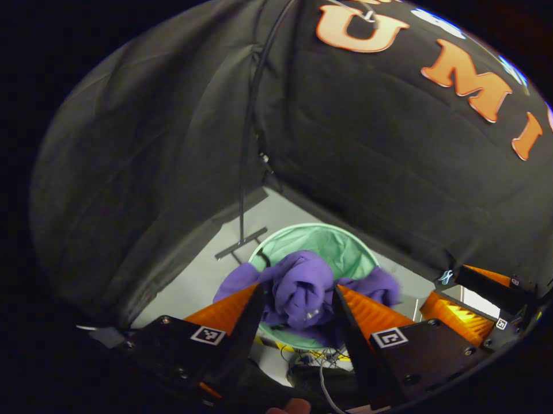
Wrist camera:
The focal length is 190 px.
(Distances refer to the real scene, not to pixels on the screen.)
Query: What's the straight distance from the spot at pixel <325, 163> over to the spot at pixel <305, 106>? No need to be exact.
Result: About 323 millimeters apart.
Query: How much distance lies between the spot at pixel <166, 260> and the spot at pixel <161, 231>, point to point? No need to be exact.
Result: Close to 191 millimeters.
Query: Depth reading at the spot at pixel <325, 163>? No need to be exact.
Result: It's about 829 millimeters away.
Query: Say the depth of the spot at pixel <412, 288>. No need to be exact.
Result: 869 millimeters from the camera.
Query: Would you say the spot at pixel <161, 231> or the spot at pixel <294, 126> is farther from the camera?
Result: the spot at pixel <294, 126>
